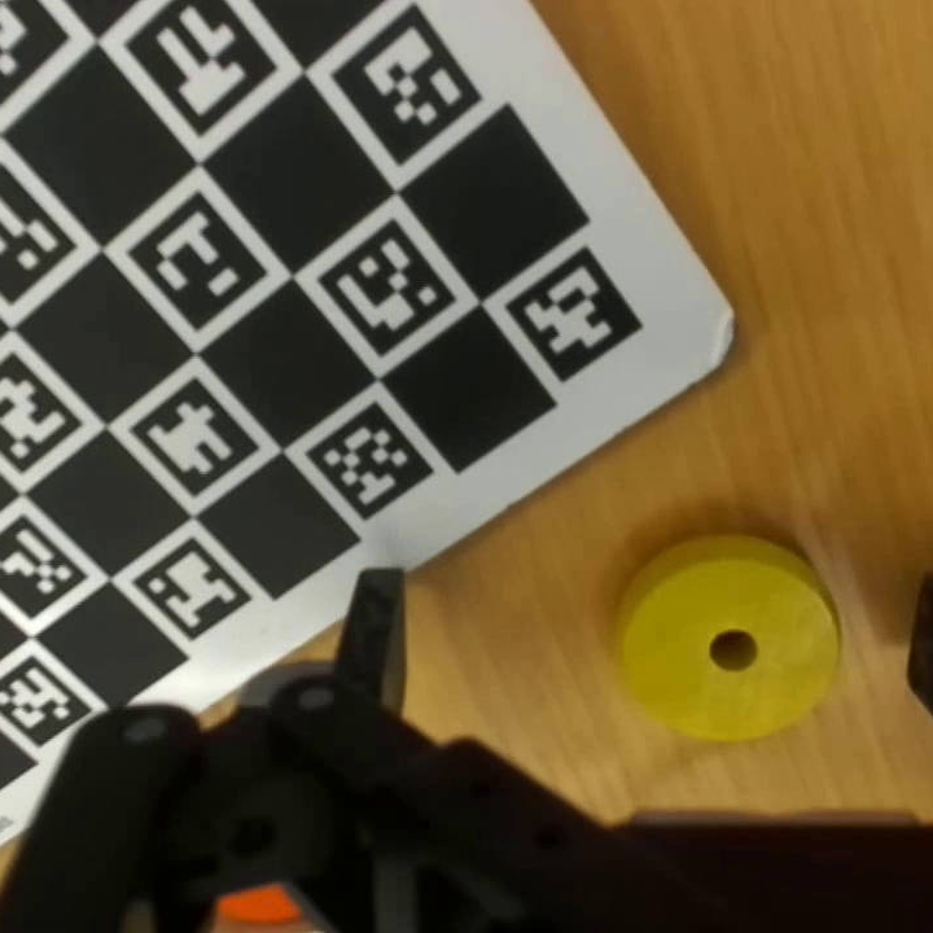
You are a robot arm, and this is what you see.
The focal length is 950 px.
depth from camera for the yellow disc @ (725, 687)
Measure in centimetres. 15.9 cm
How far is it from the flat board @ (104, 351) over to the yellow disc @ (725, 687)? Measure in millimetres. 113 mm
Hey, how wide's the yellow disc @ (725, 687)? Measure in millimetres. 36 mm
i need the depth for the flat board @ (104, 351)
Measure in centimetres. 14.6 cm
